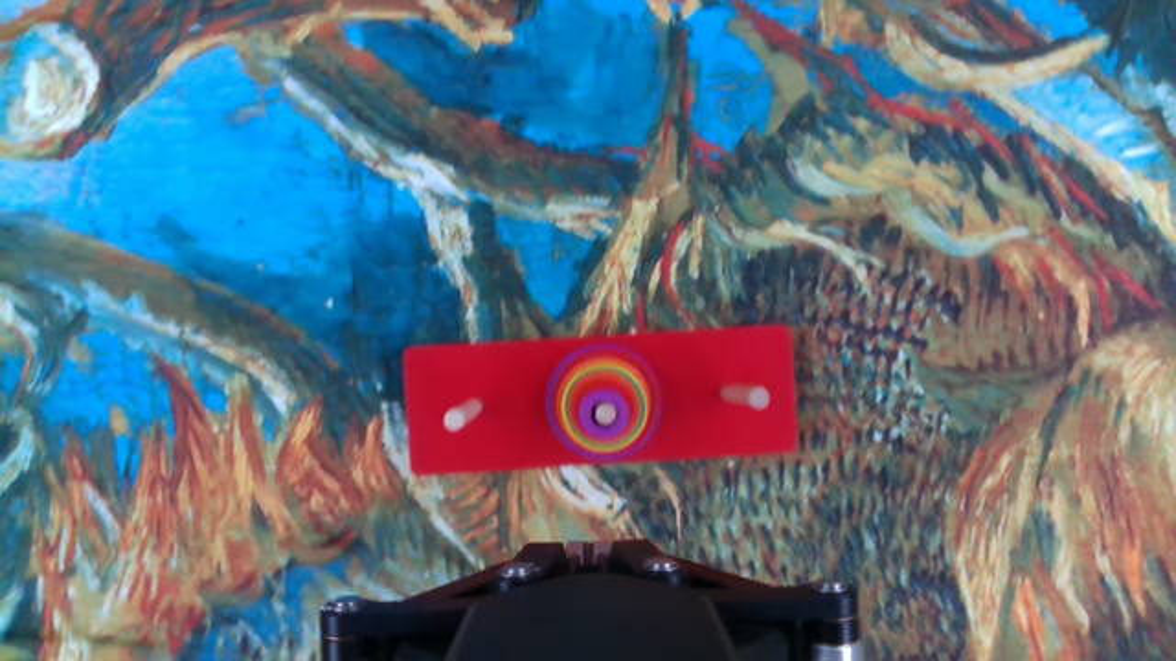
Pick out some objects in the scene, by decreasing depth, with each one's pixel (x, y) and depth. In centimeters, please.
- red peg board: [513, 430]; 38.0 cm
- colorful stacking ring: [603, 403]; 32.3 cm

